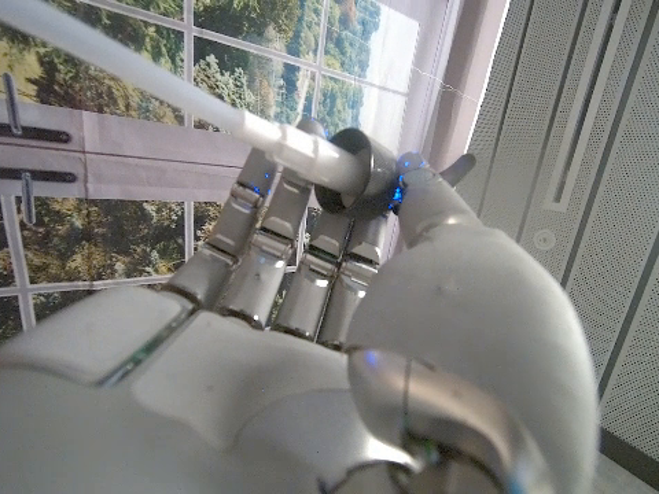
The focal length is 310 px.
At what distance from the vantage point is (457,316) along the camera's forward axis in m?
0.060

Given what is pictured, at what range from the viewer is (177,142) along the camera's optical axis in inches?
17.51

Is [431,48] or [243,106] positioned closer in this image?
[243,106]

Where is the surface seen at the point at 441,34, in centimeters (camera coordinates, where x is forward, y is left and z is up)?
(60.7, -22.0, 38.1)

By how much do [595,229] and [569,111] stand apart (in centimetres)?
40.1

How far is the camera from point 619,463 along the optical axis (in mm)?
958

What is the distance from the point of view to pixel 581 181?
105.9cm

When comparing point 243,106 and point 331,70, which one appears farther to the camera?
point 331,70

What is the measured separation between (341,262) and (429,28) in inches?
24.48

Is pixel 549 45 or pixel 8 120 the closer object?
pixel 8 120

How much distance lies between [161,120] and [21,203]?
0.188 m

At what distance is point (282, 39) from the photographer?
47.5 cm

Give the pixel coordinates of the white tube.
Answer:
(154, 72)

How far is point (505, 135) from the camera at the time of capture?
127.5 cm

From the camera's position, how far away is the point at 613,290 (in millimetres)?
983

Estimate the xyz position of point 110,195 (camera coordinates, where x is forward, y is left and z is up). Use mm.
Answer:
(423, 294, 63)

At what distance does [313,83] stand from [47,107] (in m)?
0.350

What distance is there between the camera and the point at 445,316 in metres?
0.061
